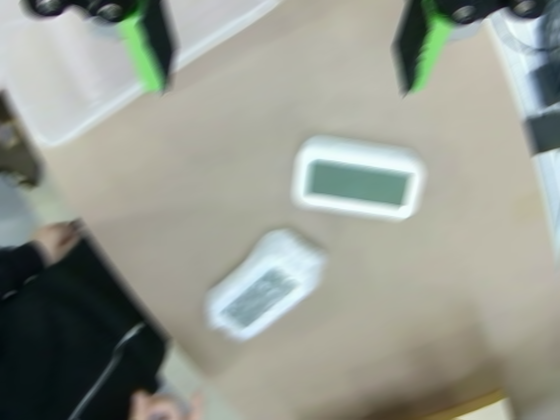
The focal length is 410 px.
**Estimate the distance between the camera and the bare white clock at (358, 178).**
43.5 cm.

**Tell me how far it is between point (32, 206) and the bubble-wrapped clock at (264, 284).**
163.8 cm.

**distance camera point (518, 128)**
42.9 cm.

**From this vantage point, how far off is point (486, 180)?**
46.1 cm.

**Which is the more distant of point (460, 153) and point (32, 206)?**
Point (32, 206).

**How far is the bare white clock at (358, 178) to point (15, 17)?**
46.5 cm.

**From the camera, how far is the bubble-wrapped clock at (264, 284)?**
50.5 cm.

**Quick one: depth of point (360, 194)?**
44.3 cm.

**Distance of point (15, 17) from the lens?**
40.3 cm.

